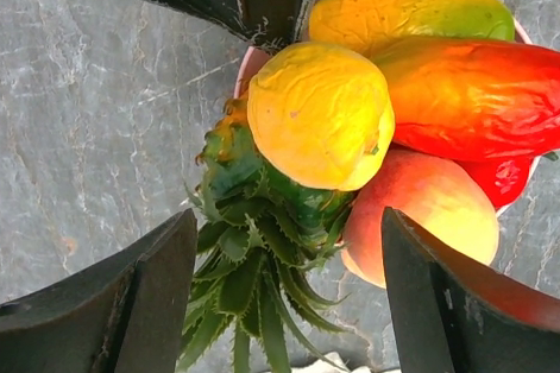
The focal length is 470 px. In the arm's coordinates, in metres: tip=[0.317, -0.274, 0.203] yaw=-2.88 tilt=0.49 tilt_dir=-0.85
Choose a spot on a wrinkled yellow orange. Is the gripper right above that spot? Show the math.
Wrinkled yellow orange: at (319, 107)
Where the gripper would land: (309, 171)
Error right in the picture ≈ 0.003 m
Error up in the picture ≈ 0.025 m
Picture right, in the arm's axes = (cos(yaw), sin(yaw)) = (cos(-2.88), sin(-2.88)) = (-0.966, -0.259)
Picture up, in the arm's axes = (-sin(yaw), cos(yaw)) = (0.259, -0.966)
Move = error right × picture right + error up × picture up = 0.003 × (-0.966, -0.259) + 0.025 × (0.259, -0.966) = (0.004, -0.025) m
New position = tip + move = (0.317, -0.274) + (0.004, -0.025) = (0.321, -0.299) m
Length of the move = √(0.004² + (-0.025)²) = 0.025 m
Lined up (within 0.02 m)? 0.025 ≥ 0.02, so no
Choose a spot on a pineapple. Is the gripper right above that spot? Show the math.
Pineapple: at (290, 220)
Where the gripper would land: (309, 171)
Error right in the picture ≈ -0.015 m
Error up in the picture ≈ -0.041 m
Picture right, in the arm's axes = (cos(yaw), sin(yaw)) = (cos(-2.88), sin(-2.88)) = (-0.966, -0.259)
Picture up, in the arm's axes = (-sin(yaw), cos(yaw)) = (0.259, -0.966)
Move = error right × picture right + error up × picture up = -0.015 × (-0.966, -0.259) + (-0.041) × (0.259, -0.966) = (0.004, 0.043) m
New position = tip + move = (0.317, -0.274) + (0.004, 0.043) = (0.321, -0.231) m
Length of the move = √(0.004² + 0.043²) = 0.043 m
Lined up (within 0.02 m)? 0.043 ≥ 0.02, so no
